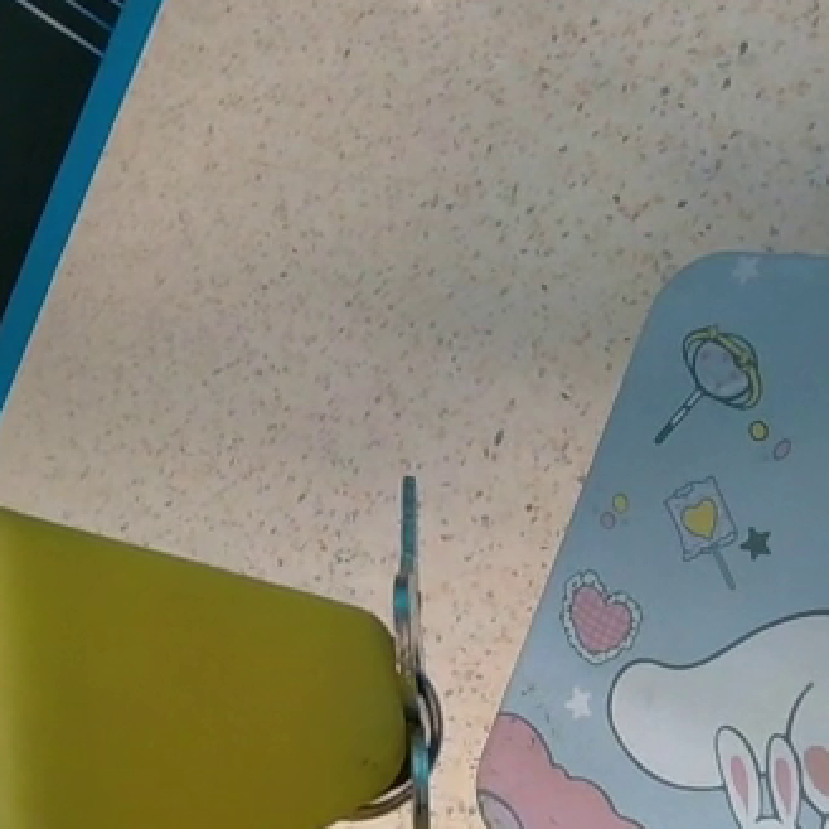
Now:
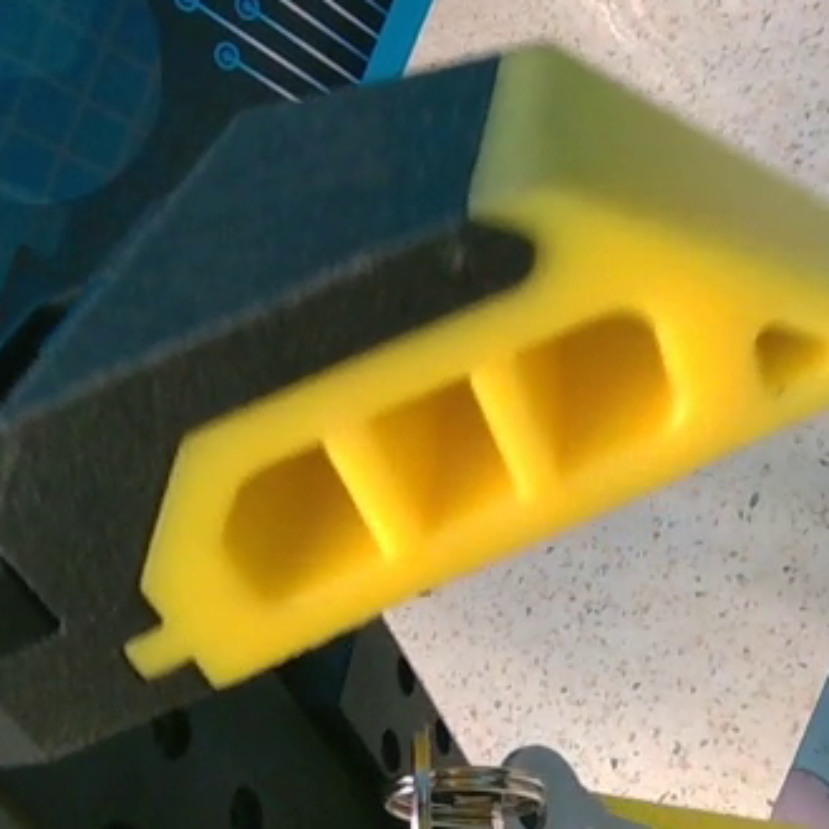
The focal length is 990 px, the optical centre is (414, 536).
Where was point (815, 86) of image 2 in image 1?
[562, 9]
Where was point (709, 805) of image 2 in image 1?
[452, 757]
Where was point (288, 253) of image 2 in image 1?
moved
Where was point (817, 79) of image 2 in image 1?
[564, 0]
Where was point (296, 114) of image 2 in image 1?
moved
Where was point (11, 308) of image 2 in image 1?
out of view
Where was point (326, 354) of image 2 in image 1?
moved
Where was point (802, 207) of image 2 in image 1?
moved
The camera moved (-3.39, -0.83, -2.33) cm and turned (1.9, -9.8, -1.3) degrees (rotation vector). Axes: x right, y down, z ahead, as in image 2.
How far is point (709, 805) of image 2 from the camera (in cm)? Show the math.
Same point in image 1: (452, 757)
Lens distortion: small
Without the rotation = (452, 757) rotated by (-1.9, 9.8, 1.3) degrees = (620, 800)
Disparity in x = 620 - 709 = -89 px
Pixels from centre = 620 - 414 = 206 px
Depth = (focal length · move right - pixels from centre · move ahead) / disparity = (990 · (-3.39) - 206 · (-2.33)) / (-89) = (-3356.1 - (-479.98)) / (-89) = -2876.12 / (-89) = 32.3 cm
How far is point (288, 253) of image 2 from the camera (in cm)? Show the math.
Same point in image 1: it moved, so can't triangulate
Estimated depth ≈ 6.2 cm
